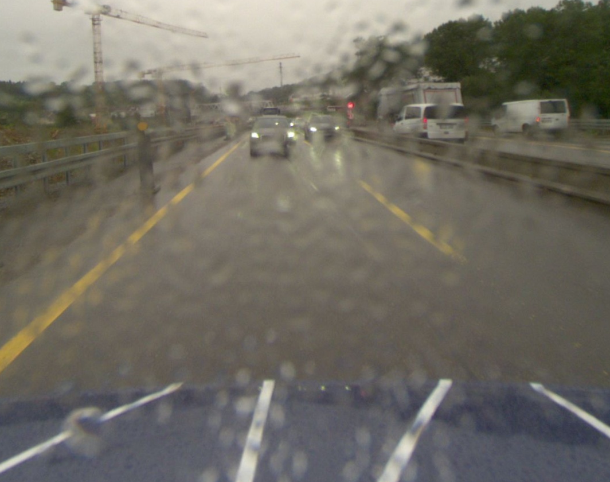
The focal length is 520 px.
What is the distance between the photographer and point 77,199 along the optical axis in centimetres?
1096

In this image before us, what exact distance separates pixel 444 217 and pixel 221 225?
351 centimetres

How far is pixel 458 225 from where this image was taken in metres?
7.92

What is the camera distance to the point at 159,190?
11827 mm

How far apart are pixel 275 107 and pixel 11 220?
71.1 metres

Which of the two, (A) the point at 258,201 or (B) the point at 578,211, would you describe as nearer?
(B) the point at 578,211

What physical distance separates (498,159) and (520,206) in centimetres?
287

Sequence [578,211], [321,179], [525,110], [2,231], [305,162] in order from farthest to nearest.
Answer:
1. [525,110]
2. [305,162]
3. [321,179]
4. [578,211]
5. [2,231]

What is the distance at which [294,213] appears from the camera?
352 inches

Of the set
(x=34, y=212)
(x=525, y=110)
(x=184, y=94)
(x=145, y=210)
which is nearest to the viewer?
(x=34, y=212)

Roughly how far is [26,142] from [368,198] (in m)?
20.8

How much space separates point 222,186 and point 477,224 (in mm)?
6242

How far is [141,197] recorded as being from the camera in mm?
10569

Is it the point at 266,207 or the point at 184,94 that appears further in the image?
the point at 184,94

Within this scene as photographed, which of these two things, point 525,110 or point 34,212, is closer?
point 34,212

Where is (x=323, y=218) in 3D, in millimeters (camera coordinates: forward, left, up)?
(8531, -261, 375)

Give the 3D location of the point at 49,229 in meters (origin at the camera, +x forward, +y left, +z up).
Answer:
(8.00, 3.97, 0.17)

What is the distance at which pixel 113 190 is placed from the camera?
477 inches

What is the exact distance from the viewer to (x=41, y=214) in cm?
949

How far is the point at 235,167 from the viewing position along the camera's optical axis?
1610 cm

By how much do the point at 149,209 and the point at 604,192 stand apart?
754 centimetres

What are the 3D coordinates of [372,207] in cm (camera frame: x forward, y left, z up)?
(938, -115, 60)

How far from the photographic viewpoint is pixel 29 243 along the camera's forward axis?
7.28 m
